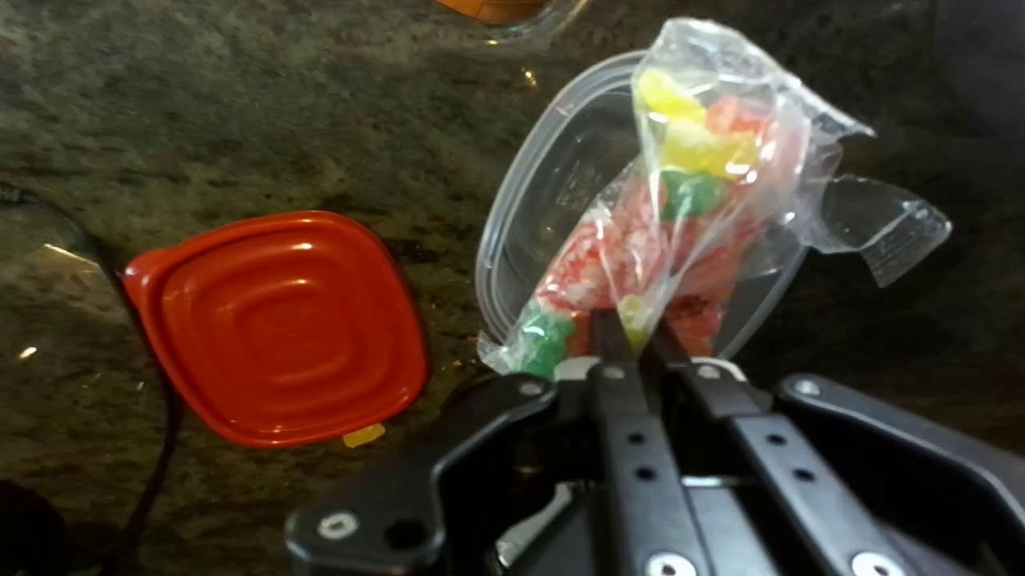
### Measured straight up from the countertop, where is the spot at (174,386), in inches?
0.0

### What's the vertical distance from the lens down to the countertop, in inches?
13.5

